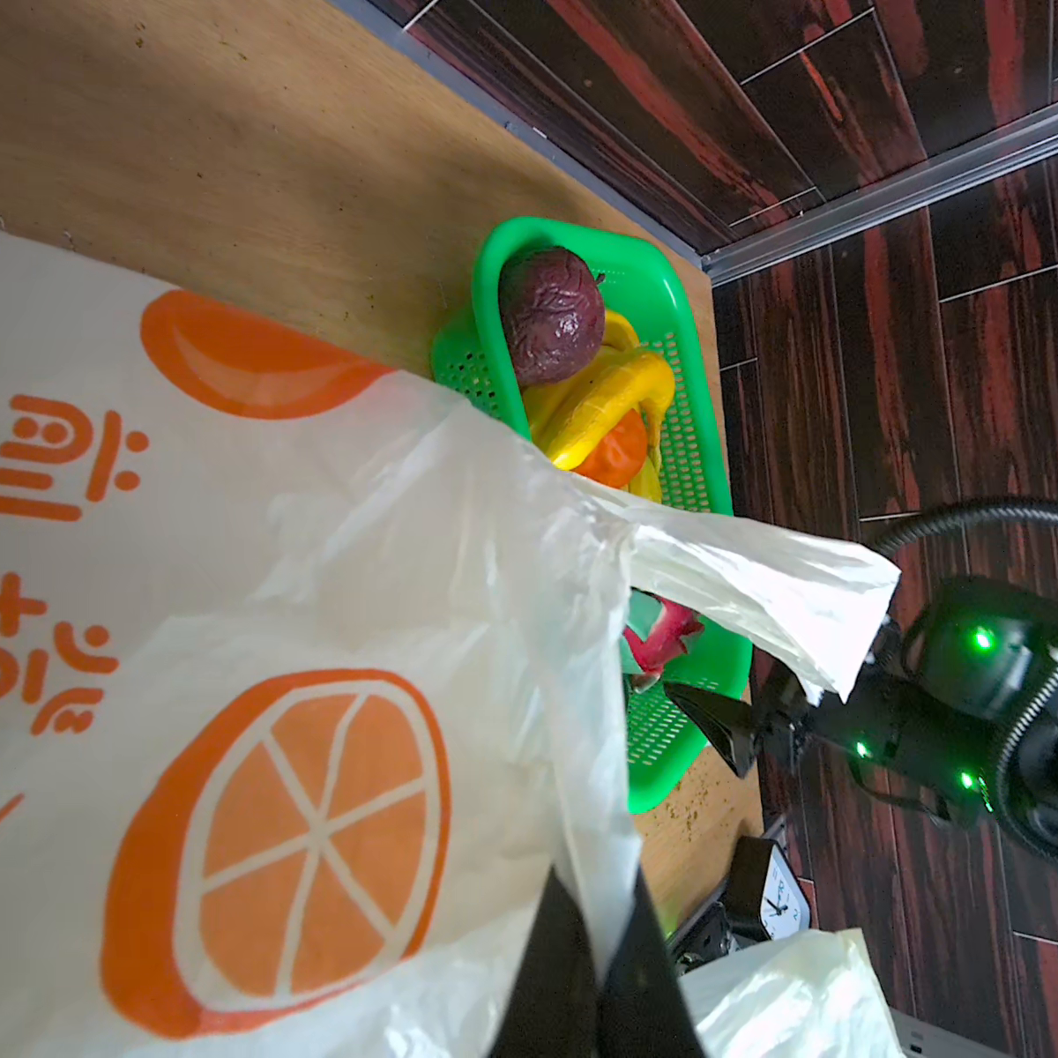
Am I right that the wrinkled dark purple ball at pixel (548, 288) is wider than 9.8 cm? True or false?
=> false
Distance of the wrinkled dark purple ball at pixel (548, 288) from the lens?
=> 34 cm
